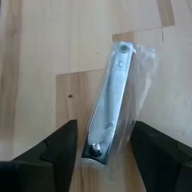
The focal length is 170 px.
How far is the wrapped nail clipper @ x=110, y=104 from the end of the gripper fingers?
The fingertips are 2.9 cm from the wrapped nail clipper @ x=110, y=104.
